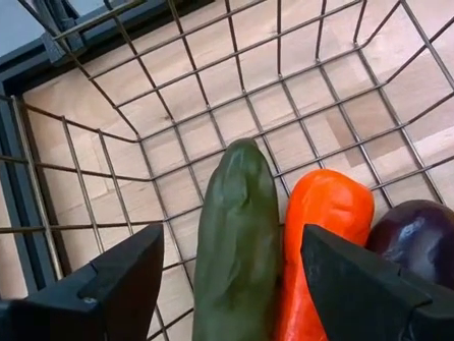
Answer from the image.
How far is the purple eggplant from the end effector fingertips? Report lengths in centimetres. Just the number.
10.0
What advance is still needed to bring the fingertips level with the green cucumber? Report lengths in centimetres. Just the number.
4.8
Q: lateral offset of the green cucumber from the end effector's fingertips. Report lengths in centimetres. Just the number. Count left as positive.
-0.7
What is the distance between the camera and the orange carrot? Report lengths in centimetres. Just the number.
15.6
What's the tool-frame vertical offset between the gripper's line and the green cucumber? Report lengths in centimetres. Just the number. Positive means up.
-3.1
